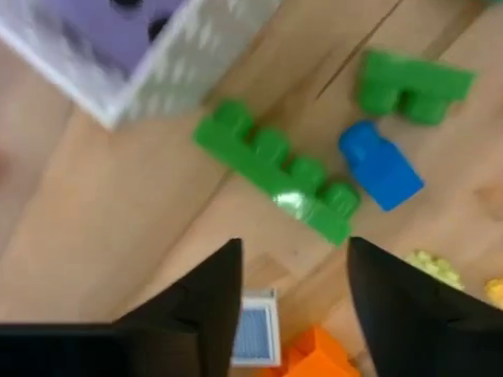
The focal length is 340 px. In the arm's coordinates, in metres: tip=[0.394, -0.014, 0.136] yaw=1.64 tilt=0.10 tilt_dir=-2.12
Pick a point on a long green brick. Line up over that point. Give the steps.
Long green brick: pixel (276, 173)
Spot straight below the gripper: (297, 166)
Offset right in the picture: about -0.014 m
Offset up in the picture: about -0.003 m
Picture right, in the arm's axes = (cos(yaw), sin(yaw)) = (cos(1.64), sin(1.64)) = (-0.069, 0.998)
Picture up, in the arm's axes = (-sin(yaw), cos(yaw)) = (-0.998, -0.069)
Move = offset right * picture right + offset up * picture up = -0.014 * (-0.069, 0.998) + (-0.003) * (-0.998, -0.069) = (0.004, -0.014) m
New position = tip + move = (0.394, -0.014) + (0.004, -0.014) = (0.398, -0.028) m
Distance to move = sqrt(0.004^2 + (-0.014)^2) = 0.015 m
Lined up before moving (within 0.02 m)? 0.015 < 0.02, so yes
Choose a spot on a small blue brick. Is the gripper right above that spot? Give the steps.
Small blue brick: pixel (380, 167)
Spot straight below the gripper: (297, 166)
Offset right in the picture: about 0.054 m
Offset up in the picture: about 0.002 m
Picture right, in the arm's axes = (cos(yaw), sin(yaw)) = (cos(1.64), sin(1.64)) = (-0.069, 0.998)
Picture up, in the arm's axes = (-sin(yaw), cos(yaw)) = (-0.998, -0.069)
Move = offset right * picture right + offset up * picture up = 0.054 * (-0.069, 0.998) + 0.002 * (-0.998, -0.069) = (-0.006, 0.054) m
New position = tip + move = (0.394, -0.014) + (-0.006, 0.054) = (0.388, 0.040) m
Distance to move = sqrt((-0.006)^2 + 0.054^2) = 0.054 m
Lined up (within 0.02 m)? 0.054 >= 0.02, so no
